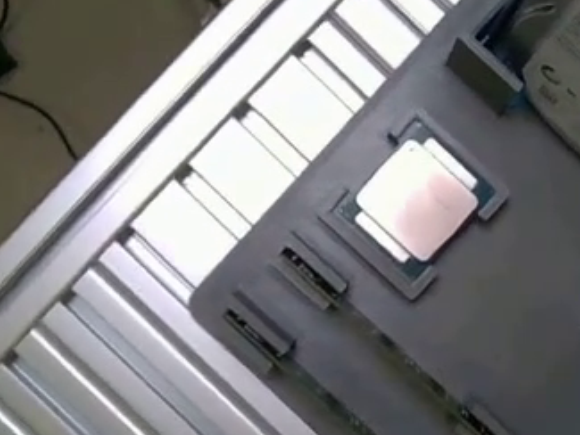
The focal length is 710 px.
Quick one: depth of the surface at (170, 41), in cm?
123 cm.
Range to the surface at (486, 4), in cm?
32 cm.
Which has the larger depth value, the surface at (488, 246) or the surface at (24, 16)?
The surface at (24, 16).
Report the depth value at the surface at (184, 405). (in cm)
33 cm.
